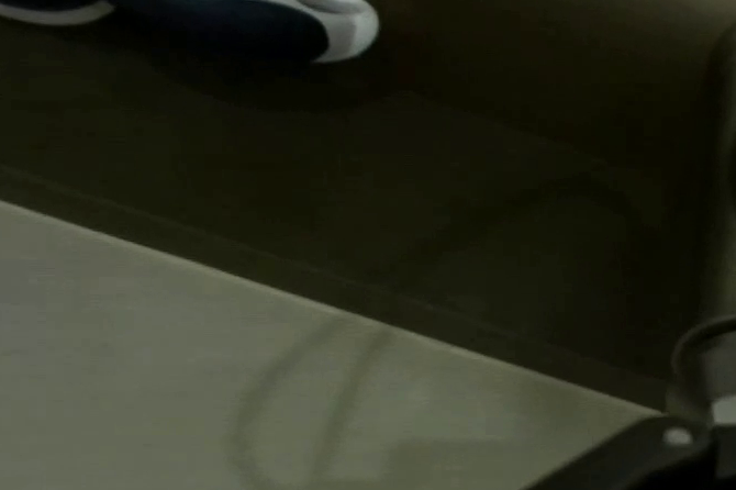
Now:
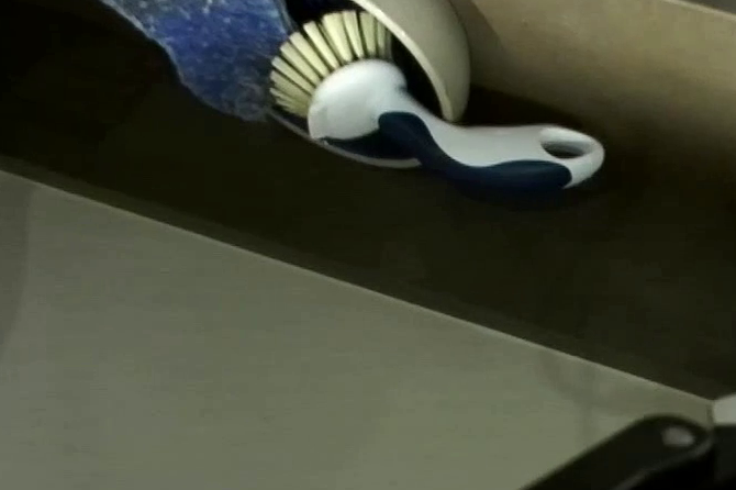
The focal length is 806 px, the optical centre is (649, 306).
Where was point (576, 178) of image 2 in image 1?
[336, 47]
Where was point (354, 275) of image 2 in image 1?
out of view
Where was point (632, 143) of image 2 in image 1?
[413, 25]
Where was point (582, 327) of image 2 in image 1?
[338, 265]
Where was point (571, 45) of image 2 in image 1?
out of view
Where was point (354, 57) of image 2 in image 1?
out of view
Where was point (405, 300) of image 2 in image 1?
[55, 216]
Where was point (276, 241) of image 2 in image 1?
out of view
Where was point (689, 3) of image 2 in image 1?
out of view
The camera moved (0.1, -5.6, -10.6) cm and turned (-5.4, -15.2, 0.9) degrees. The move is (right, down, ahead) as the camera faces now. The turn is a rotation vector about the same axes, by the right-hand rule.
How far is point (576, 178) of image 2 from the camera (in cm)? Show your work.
Match in image 1: (336, 47)
Lens distortion: small
With the camera's turn undone = (336, 47) rotated by (5.4, 15.2, -0.9) degrees = (553, -17)
Shift in y = -17 - 178 = -195 px
Pixels from centre = -17 - 306 = -323 px
Depth = (focal length · move down - pixels from centre · move ahead) / shift = (806 · (-5.6) - (-323) · (-10.6)) / (-195) = (-4513.6 - 3423.8) / (-195) = -7937.4 / (-195) = 40.7 cm
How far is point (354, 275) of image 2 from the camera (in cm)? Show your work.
Match in image 1: out of view, so can't triangulate
Depth ≈ 43.6 cm
